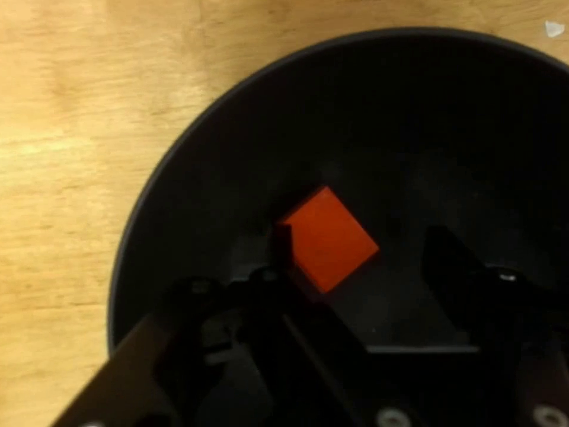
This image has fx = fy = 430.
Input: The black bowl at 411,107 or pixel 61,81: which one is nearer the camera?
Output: the black bowl at 411,107
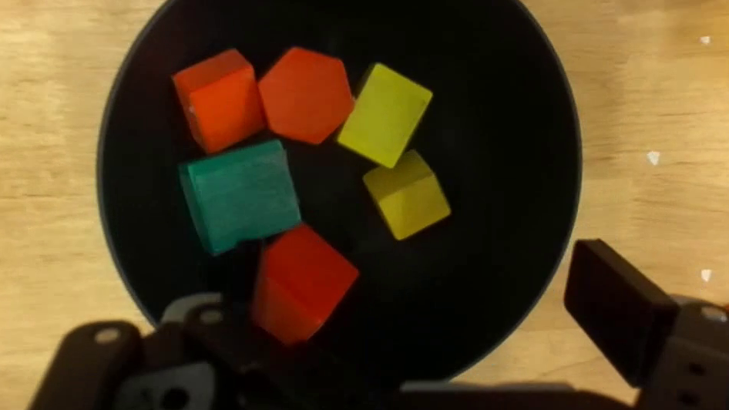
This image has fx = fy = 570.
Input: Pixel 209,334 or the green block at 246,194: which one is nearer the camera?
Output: pixel 209,334
